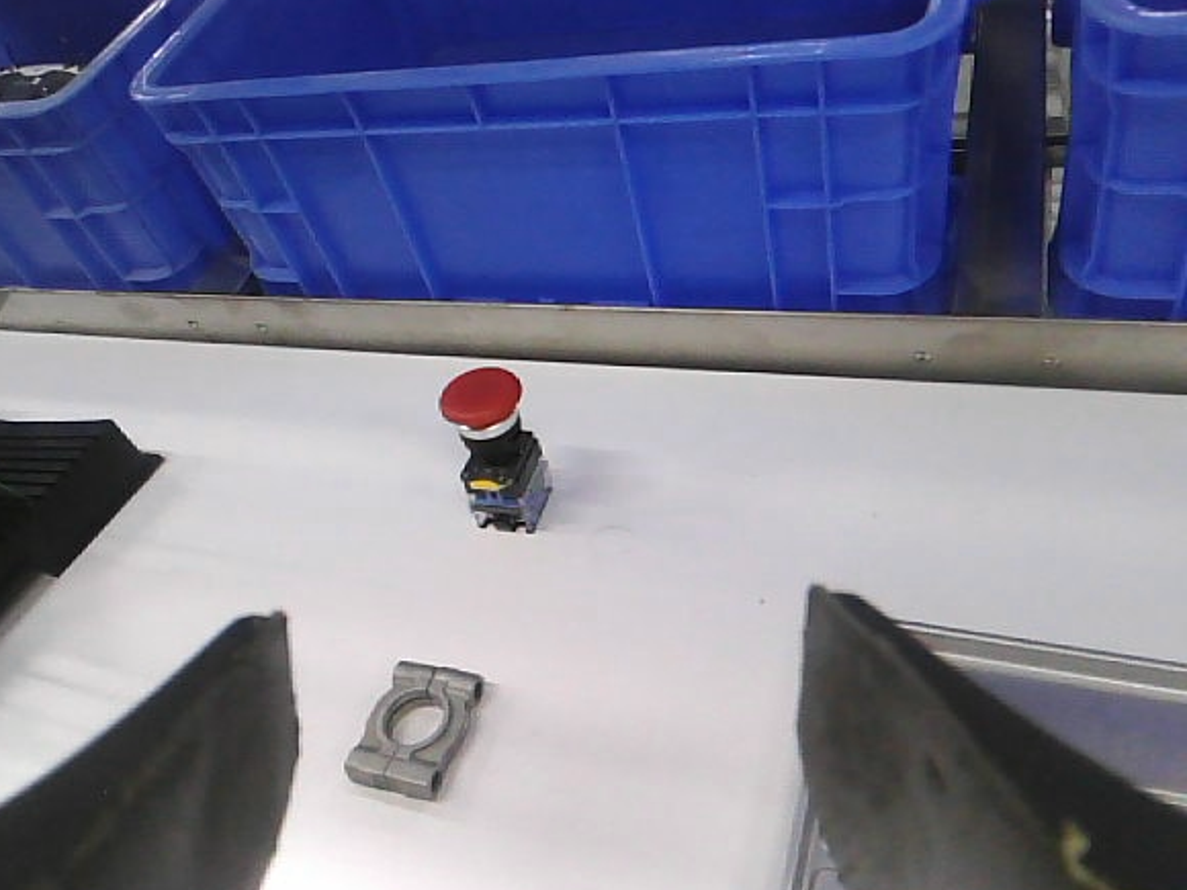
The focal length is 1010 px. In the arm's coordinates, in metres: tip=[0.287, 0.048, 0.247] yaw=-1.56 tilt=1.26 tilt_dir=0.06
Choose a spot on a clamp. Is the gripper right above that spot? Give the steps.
Clamp: pixel (406, 768)
Going straight down, the gripper lands: below the image
Offset right in the image ≈ -0.093 m
Offset up in the image ≈ 0.143 m
Image right, in the arm's axes = (cos(yaw), sin(yaw)) = (cos(-1.56), sin(-1.56)) = (0.011, -1.000)
Image up, in the arm's axes = (-sin(yaw), cos(yaw)) = (1.000, 0.011)
Move = offset right * image right + offset up * image up = -0.093 * (0.011, -1.000) + 0.143 * (1.000, 0.011) = (0.142, 0.095) m
Goal = tip + move = (0.287, 0.048) + (0.142, 0.095) = (0.429, 0.143) m
Distance to move = sqrt(0.142^2 + 0.095^2) = 0.171 m
Lined up (within 0.02 m)? 0.171 >= 0.02, so no
